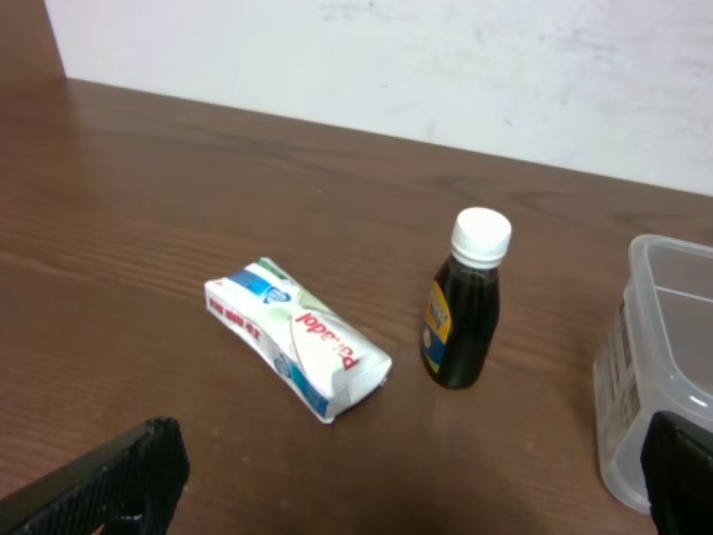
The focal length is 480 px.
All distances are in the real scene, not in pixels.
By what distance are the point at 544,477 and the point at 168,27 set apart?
629 millimetres

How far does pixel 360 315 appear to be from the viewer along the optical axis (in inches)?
13.61

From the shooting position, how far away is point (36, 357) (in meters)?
0.30

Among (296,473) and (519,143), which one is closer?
(296,473)

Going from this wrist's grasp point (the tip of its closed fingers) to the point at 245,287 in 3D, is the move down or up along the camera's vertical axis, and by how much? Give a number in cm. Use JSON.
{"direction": "up", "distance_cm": 2.1}

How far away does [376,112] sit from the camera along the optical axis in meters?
0.59

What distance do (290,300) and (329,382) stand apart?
6.3 centimetres

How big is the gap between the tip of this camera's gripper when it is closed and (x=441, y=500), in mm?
173

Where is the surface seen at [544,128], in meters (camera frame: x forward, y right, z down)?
(0.547, 0.221, -0.163)

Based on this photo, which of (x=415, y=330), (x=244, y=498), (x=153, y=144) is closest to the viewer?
(x=244, y=498)

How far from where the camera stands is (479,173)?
0.54 metres

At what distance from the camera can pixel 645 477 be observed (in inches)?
2.98

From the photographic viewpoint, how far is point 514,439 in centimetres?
27.0

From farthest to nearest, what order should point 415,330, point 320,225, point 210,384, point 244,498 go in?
point 320,225, point 415,330, point 210,384, point 244,498

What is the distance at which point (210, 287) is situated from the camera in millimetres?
315

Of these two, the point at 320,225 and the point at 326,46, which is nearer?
the point at 320,225

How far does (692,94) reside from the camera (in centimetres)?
48.4

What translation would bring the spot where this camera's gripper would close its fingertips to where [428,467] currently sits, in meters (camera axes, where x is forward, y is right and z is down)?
(0.161, 0.031, 0.073)

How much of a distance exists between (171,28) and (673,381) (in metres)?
0.64

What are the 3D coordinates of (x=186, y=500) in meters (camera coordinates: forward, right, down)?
(0.239, -0.081, 0.112)

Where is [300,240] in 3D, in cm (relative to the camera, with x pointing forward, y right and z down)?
(41.5, -4.6, -2.3)

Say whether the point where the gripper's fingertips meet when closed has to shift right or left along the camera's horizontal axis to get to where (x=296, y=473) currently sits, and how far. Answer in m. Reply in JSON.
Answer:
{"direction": "left", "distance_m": 0.039}

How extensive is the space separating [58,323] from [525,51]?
0.50 m

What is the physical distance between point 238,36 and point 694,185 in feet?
1.87

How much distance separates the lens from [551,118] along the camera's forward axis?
0.54 meters

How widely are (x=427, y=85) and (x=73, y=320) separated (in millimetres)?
428

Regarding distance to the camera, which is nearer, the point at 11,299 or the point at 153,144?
the point at 11,299
